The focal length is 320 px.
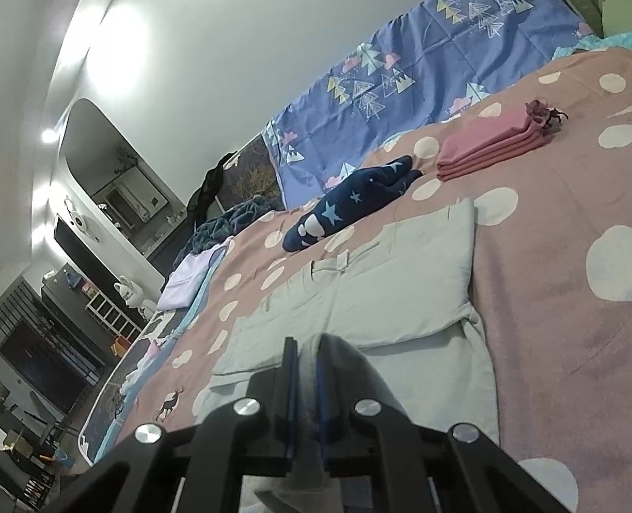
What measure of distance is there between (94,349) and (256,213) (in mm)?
4137

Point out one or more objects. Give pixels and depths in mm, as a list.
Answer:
- grey garment (381,287): 396 mm
- navy star-print roll (350,205): 667 mm

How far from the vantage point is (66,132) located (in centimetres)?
218.1

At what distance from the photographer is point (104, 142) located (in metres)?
3.032

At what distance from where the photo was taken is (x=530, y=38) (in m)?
0.704

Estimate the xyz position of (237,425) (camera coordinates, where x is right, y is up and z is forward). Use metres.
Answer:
(-0.020, -0.043, 0.072)

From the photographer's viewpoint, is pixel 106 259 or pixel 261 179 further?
pixel 106 259

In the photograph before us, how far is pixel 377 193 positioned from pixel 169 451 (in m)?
0.610

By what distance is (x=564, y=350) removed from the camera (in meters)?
0.171

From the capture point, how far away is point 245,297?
75.5cm

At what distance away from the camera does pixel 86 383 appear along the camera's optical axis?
388.6cm

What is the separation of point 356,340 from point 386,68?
1114 millimetres

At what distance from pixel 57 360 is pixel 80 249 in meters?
2.159

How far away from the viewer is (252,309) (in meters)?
0.672

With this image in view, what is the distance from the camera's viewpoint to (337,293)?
468 mm

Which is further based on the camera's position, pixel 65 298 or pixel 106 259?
pixel 65 298

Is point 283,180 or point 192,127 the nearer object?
point 283,180

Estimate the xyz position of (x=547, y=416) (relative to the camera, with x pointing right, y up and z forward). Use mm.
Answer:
(154, -104, 149)
